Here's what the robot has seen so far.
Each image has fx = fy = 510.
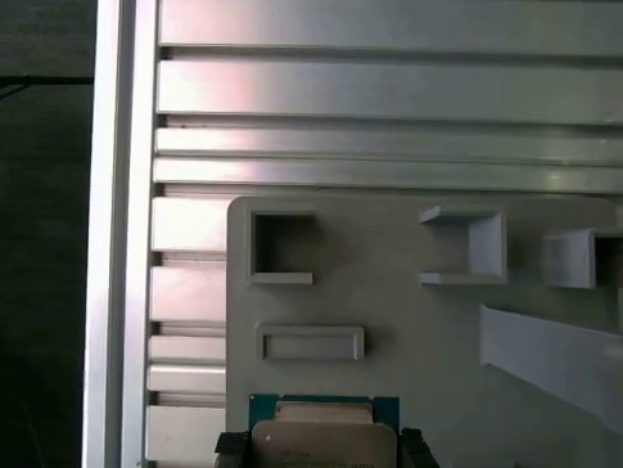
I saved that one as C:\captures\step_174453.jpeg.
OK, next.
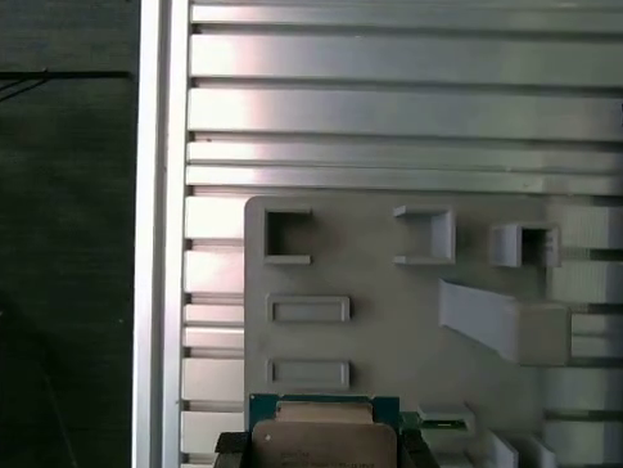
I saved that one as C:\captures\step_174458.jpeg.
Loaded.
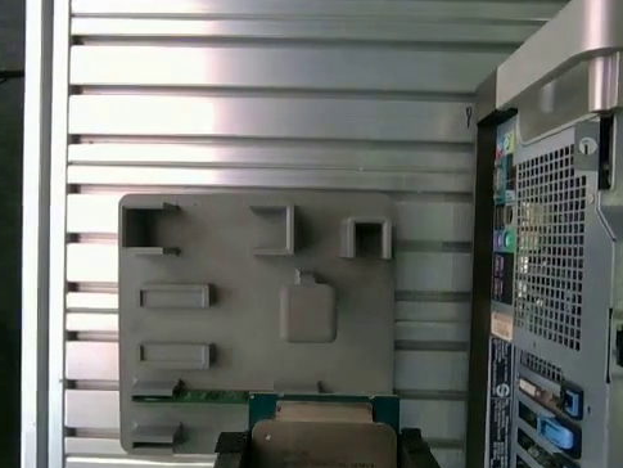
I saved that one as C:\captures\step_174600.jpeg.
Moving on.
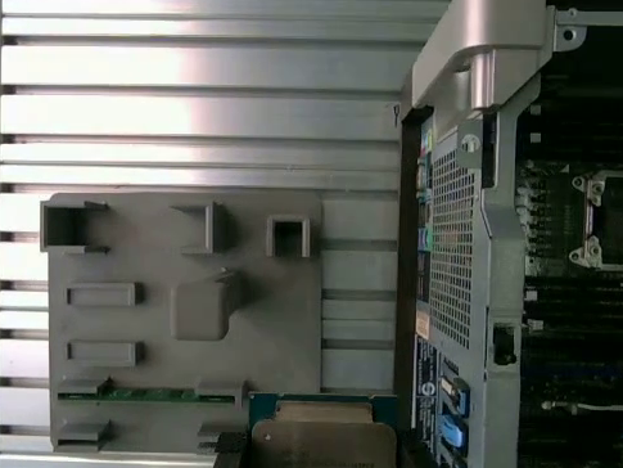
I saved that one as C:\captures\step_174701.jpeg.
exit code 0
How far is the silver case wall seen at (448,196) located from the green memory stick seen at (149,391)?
about 26.9 centimetres
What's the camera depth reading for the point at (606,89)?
about 37.0 centimetres
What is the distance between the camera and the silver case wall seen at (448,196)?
about 31.4 centimetres
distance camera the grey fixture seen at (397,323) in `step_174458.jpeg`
about 36.7 centimetres
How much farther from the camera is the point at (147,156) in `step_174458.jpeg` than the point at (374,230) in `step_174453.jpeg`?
8.6 centimetres
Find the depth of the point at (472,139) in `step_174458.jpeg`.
about 37.9 centimetres
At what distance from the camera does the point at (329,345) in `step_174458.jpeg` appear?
about 36.4 centimetres
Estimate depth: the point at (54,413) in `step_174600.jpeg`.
about 40.0 centimetres
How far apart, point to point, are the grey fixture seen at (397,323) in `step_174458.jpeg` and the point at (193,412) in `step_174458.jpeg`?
about 16.3 centimetres
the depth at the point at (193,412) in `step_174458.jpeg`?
about 36.9 centimetres
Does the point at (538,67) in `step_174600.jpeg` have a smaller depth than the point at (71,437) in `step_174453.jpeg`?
yep
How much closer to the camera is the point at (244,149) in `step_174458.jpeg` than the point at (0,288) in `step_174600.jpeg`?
84.6 centimetres
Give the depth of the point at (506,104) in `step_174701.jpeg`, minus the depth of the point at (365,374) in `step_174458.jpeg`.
-11.2 centimetres
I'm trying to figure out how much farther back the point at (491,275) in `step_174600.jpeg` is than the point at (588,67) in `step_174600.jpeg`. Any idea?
about 13.6 centimetres
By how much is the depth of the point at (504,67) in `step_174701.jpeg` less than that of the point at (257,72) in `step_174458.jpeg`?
13.4 centimetres
